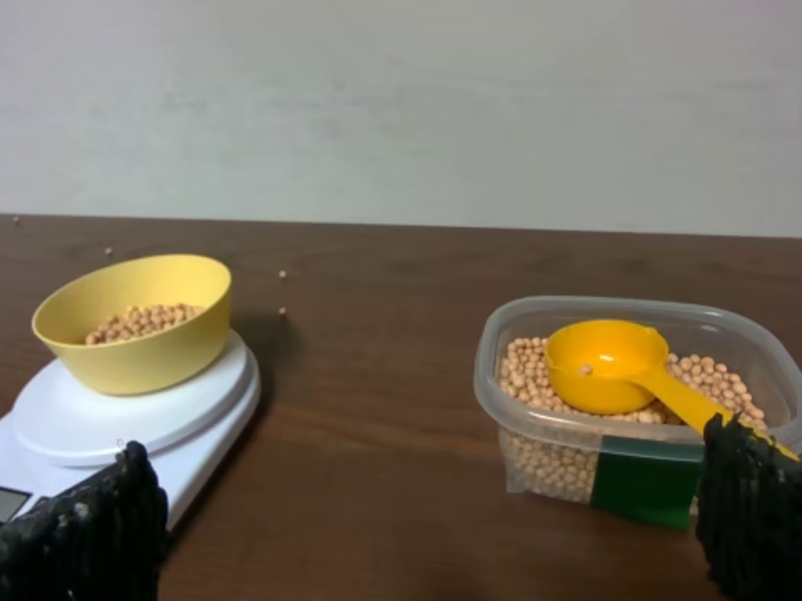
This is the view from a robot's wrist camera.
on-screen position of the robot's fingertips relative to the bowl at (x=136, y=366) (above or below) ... Below.
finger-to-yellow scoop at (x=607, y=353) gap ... 24.4cm.
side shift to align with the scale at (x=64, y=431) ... Left: 19.9cm.
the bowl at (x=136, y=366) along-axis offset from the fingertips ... 18.7cm.
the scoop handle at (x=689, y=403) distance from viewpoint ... 24.6cm.
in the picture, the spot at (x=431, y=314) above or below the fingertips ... Above.
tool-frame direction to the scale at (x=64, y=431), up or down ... Down.
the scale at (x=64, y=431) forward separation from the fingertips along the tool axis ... 17.2cm.
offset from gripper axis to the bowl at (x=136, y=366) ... Left: 15.7cm / down: 9.0cm.
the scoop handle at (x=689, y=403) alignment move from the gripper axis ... Right: 12.5cm / down: 7.5cm.
